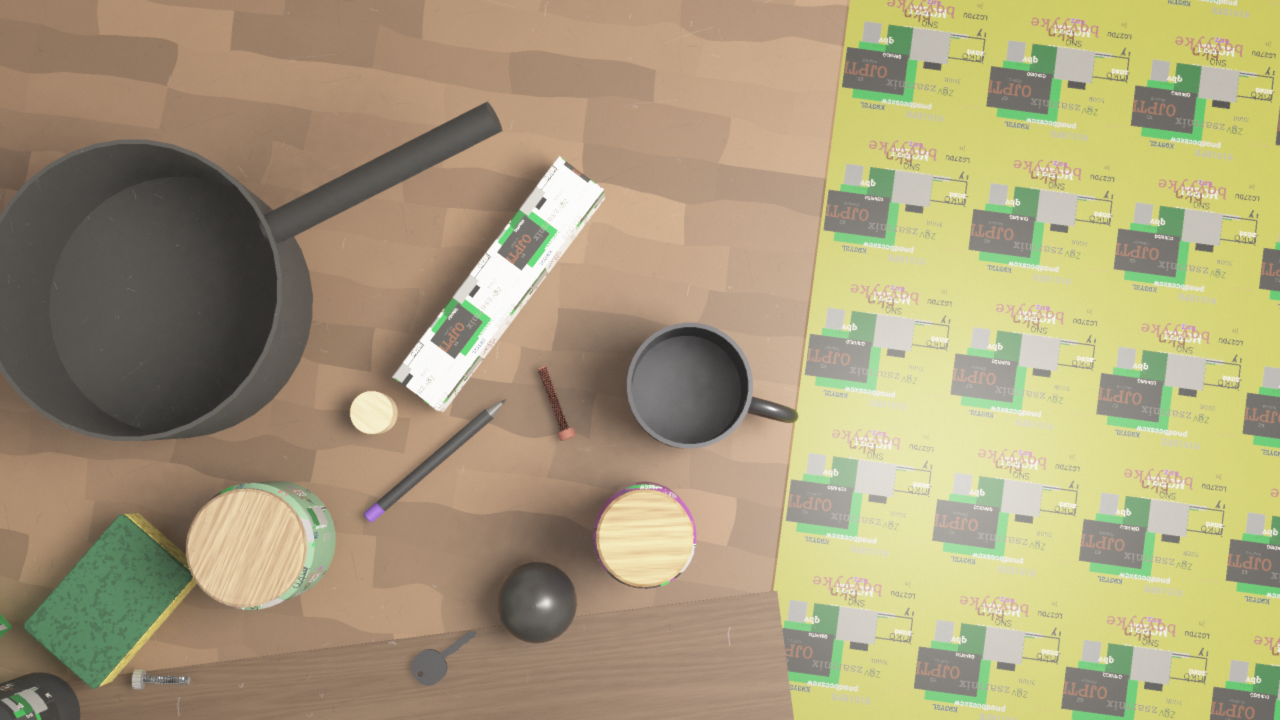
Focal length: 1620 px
When the spot at (855, 402) and the jar at (644, 535) are compared by camera distance, the farther is the spot at (855, 402).
Relative to the camera, the pen at (432, 462) sits at a depth of 1.162 meters.
The picture puts the bolt at (556, 406) at a depth of 1.165 meters.
The depth of the ball at (536, 602) is 1.108 meters.
From the viewpoint of this photo, the spot at (1129, 177) is 2.127 meters away.
